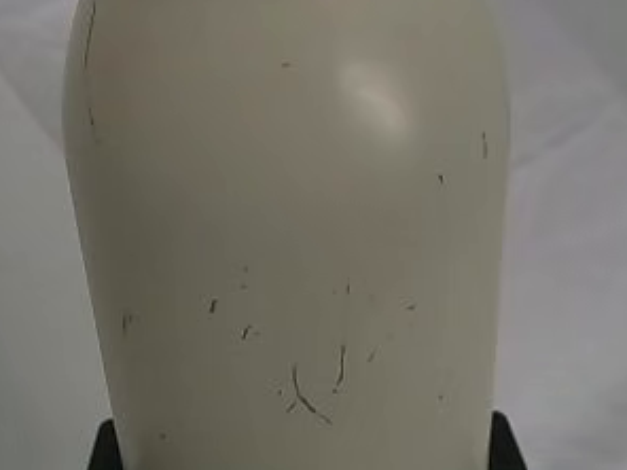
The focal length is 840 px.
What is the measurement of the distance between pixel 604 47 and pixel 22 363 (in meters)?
0.59

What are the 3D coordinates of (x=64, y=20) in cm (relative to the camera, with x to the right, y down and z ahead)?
(-17.6, -15.2, 57.2)

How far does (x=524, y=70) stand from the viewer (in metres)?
0.54

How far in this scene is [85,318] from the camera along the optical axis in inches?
15.98

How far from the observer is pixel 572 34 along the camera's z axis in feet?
1.77

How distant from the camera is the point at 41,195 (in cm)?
45.5

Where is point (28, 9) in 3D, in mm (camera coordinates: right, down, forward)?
(-203, -160, 573)

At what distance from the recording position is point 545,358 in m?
0.56

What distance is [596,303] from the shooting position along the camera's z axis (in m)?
0.56

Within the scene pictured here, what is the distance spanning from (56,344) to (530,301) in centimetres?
31.9

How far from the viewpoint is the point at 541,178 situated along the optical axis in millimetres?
548

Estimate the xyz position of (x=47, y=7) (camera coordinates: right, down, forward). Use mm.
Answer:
(-188, -161, 572)

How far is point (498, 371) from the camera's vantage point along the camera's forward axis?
0.57 meters

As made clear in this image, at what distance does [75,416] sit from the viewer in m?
0.34
